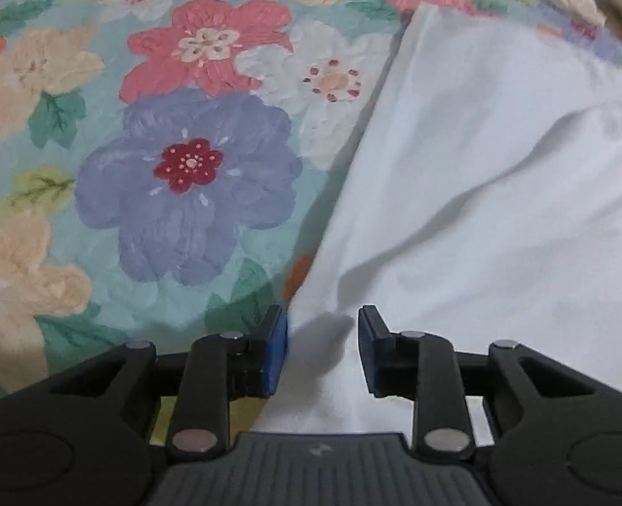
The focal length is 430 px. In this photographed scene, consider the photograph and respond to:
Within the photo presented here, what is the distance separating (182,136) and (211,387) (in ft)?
0.877

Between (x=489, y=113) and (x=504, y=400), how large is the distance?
0.338 m

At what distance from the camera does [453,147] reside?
327mm

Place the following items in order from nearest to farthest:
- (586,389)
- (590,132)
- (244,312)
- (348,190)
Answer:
(586,389) < (244,312) < (348,190) < (590,132)

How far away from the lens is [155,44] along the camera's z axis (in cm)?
36.1

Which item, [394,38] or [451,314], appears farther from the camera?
[394,38]

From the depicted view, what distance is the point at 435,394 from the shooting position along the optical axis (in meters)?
0.077

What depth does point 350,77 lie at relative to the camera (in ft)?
1.172

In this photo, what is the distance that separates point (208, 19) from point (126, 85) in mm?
120

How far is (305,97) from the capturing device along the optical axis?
33.9 centimetres

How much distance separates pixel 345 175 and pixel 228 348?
0.729 feet

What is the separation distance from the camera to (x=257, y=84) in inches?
13.44

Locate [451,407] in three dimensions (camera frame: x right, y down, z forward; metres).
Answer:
(0.025, 0.028, 0.072)

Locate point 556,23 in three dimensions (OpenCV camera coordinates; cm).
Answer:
(36.0, -32.7, 48.8)

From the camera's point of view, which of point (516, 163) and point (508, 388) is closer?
point (508, 388)

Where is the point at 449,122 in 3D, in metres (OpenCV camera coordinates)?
(0.118, -0.110, 0.341)

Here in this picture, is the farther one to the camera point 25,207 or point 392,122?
point 392,122

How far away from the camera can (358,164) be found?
0.309 meters

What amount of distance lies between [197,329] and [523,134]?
0.316 meters

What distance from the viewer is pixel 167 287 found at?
251mm

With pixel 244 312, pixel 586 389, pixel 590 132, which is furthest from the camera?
pixel 590 132

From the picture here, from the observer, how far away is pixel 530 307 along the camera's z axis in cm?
26.5
